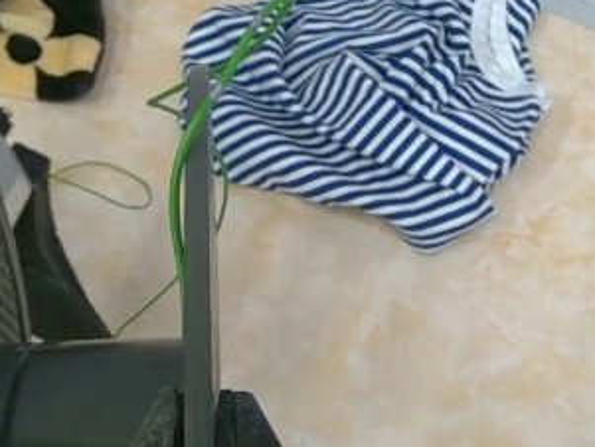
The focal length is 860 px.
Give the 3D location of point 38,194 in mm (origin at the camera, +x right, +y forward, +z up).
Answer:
(-111, 361, 12)

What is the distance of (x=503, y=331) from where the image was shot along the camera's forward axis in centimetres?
53.4

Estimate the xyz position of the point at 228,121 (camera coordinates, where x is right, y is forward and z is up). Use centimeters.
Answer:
(-4.5, 55.0, 6.4)

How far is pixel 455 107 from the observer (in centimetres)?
55.5

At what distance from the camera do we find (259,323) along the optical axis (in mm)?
532

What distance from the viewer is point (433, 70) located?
22.02 inches

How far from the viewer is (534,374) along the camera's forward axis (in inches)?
20.63

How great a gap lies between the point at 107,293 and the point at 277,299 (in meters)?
0.108

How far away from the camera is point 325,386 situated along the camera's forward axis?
0.517m

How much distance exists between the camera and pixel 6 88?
587mm

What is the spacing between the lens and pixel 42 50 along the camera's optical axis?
0.597 metres

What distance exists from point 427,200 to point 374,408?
0.428 feet

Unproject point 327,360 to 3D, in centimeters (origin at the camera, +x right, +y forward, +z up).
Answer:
(1.7, 52.3, -8.5)

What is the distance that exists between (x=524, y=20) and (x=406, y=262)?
0.190m

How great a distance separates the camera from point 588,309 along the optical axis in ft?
1.775

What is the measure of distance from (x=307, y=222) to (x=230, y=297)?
7.1 cm

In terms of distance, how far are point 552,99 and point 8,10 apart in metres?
0.381

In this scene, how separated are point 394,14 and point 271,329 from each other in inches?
8.72
